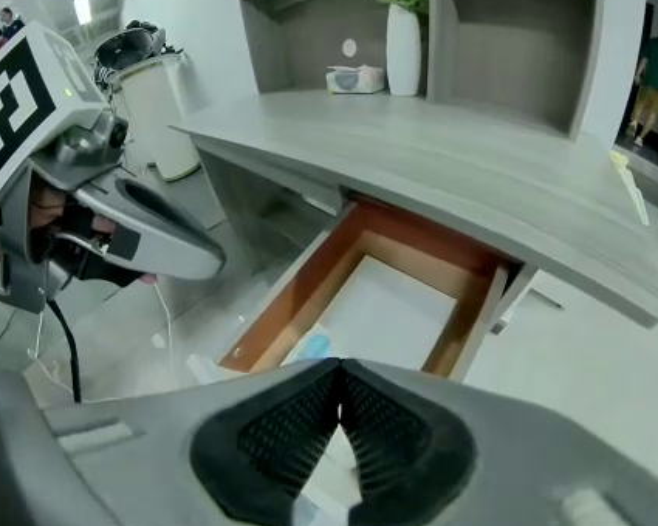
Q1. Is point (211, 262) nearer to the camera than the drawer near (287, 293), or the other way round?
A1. point (211, 262)

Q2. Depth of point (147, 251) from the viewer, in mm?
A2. 118 millimeters

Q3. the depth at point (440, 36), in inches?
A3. 10.5 inches

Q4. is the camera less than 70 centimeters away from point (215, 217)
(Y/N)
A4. N

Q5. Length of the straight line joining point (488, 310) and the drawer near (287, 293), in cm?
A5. 19.2 centimeters

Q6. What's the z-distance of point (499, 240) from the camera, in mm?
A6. 118 millimeters

